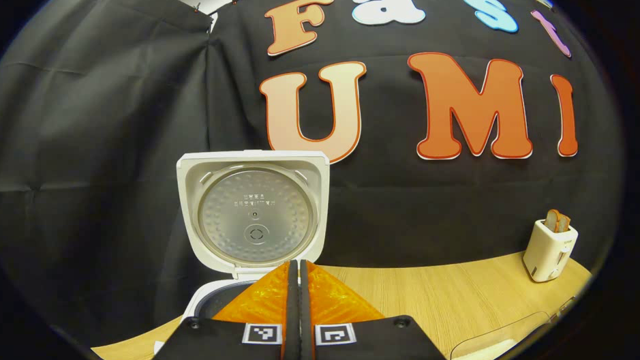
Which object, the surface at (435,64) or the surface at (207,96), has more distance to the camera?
The surface at (207,96)

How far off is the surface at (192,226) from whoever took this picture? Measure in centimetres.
30.7 cm

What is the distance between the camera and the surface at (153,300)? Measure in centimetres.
45.9 cm

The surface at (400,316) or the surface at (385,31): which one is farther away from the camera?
The surface at (385,31)

